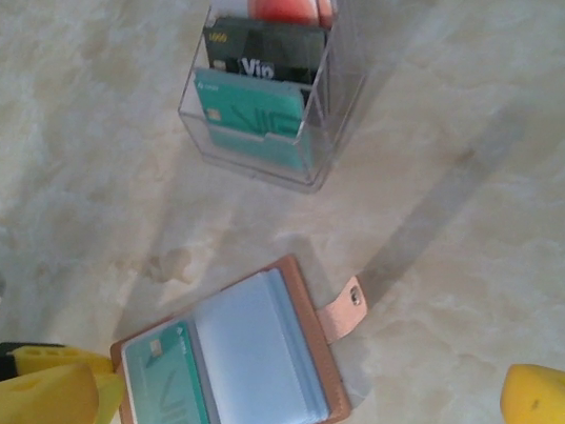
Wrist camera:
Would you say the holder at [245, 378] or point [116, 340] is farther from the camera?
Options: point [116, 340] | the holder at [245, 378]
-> point [116, 340]
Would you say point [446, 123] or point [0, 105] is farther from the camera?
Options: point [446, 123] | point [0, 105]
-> point [0, 105]
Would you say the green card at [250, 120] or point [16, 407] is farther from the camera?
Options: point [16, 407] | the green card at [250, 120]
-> the green card at [250, 120]
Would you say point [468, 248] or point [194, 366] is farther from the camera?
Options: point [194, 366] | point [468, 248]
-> point [194, 366]
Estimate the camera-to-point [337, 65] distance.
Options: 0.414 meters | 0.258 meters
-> 0.258 meters
